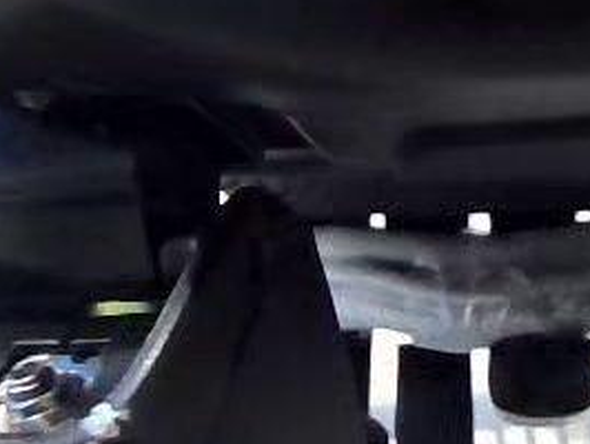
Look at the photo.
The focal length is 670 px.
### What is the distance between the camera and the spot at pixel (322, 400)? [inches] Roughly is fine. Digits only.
3

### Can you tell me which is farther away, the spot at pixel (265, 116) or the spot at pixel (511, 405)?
spot at pixel (511, 405)

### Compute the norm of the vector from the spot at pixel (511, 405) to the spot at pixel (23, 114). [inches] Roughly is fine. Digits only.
4

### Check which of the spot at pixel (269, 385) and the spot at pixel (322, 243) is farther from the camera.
spot at pixel (322, 243)

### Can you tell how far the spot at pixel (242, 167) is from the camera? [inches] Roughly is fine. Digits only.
3

